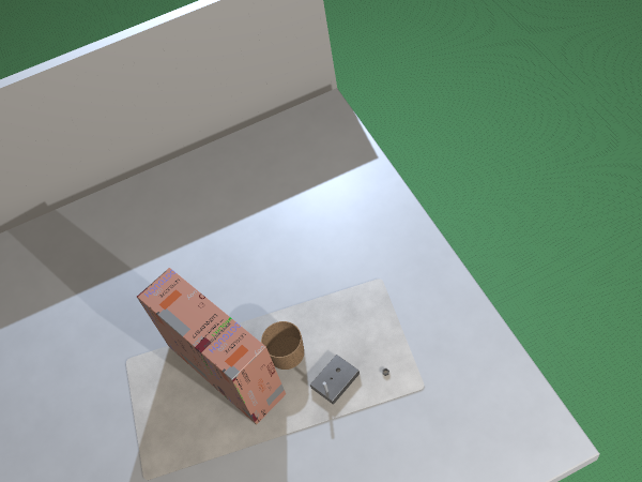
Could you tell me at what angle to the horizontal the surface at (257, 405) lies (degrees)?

~90 degrees

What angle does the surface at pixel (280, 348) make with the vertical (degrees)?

~90 degrees

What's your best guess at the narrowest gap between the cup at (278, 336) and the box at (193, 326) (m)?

~0.019 m

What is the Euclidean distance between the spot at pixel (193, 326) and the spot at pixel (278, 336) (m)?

~0.182 m

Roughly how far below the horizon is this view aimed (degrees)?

~54 degrees

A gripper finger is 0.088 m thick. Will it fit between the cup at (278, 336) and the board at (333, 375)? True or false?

false

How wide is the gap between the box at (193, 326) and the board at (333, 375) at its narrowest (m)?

~0.038 m

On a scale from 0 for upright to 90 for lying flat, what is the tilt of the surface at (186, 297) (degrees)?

~90 degrees

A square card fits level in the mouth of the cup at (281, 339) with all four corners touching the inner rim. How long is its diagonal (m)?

~0.059 m

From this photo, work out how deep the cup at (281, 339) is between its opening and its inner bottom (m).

~0.041 m

